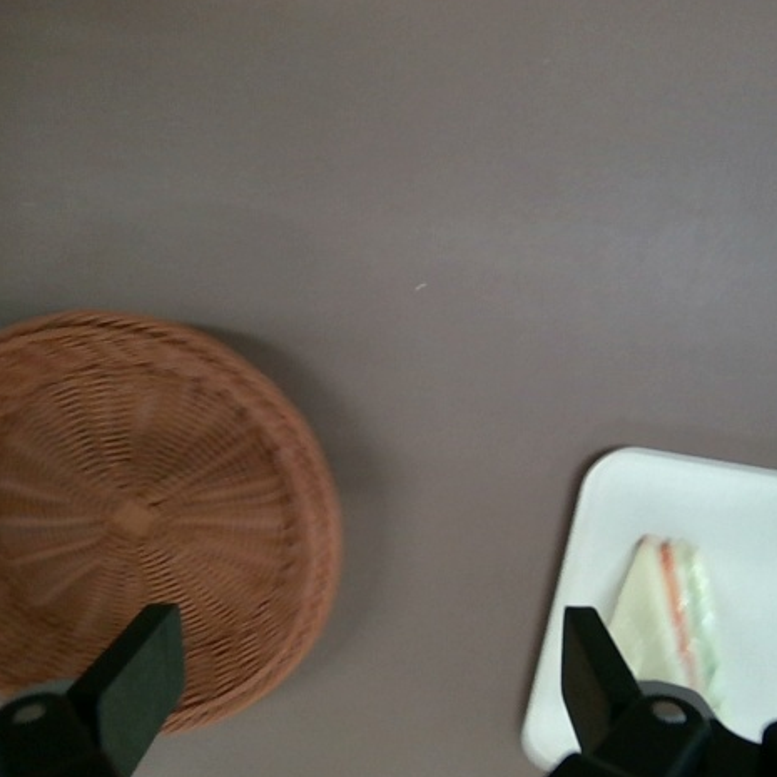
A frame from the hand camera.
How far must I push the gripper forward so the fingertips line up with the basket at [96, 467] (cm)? 28.6 cm.
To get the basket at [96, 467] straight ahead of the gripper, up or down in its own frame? Down.
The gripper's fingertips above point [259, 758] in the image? Yes.
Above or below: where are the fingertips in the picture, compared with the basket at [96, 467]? Below.
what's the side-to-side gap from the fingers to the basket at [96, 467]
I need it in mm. Left 216 mm.
